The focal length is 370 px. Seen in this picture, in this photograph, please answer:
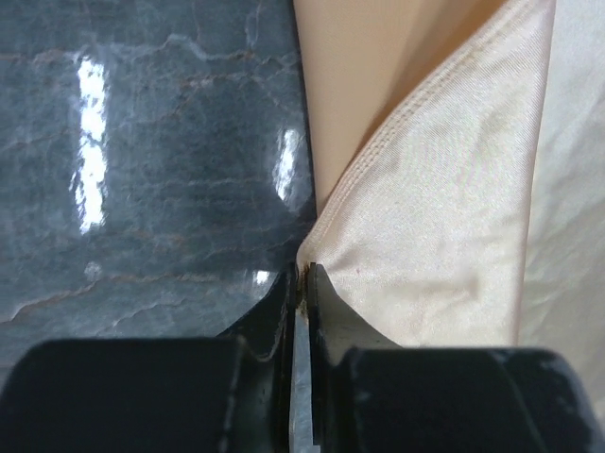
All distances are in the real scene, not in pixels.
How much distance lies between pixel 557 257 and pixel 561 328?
62 mm

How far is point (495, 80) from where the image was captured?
0.14m

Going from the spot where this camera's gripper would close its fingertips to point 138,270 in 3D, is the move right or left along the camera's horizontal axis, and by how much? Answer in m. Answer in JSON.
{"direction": "left", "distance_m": 0.061}

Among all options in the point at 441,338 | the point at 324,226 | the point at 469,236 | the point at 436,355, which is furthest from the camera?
the point at 441,338

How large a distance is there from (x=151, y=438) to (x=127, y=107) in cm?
10.9

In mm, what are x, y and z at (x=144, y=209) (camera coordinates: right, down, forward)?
(-57, -7, 128)

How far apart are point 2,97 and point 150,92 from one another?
39mm

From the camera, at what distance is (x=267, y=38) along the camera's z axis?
4.55 inches

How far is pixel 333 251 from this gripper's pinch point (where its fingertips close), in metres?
0.02

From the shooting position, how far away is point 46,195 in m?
0.12

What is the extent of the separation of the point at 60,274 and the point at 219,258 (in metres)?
0.06

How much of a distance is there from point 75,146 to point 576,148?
0.20 metres

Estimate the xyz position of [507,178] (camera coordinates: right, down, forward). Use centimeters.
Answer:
(8.9, -2.2, 16.4)

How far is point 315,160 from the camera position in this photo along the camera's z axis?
136 mm

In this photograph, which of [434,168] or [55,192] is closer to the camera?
[55,192]

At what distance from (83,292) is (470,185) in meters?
0.16

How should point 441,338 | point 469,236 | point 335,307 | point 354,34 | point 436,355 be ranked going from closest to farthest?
point 436,355 < point 335,307 < point 354,34 < point 469,236 < point 441,338

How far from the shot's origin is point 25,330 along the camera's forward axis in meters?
0.14

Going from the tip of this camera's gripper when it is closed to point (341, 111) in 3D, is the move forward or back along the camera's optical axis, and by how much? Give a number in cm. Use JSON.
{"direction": "back", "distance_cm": 1.8}

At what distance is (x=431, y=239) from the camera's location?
16.7 centimetres

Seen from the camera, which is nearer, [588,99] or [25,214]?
[25,214]

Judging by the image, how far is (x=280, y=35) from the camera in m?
0.12

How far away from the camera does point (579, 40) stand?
146mm

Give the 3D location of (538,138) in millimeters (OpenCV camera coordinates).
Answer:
(101, -39, 160)

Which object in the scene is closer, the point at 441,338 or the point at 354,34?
the point at 354,34

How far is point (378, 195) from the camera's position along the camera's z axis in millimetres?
150

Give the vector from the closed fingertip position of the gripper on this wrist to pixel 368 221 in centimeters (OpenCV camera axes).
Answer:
(2.7, -2.1, 0.4)
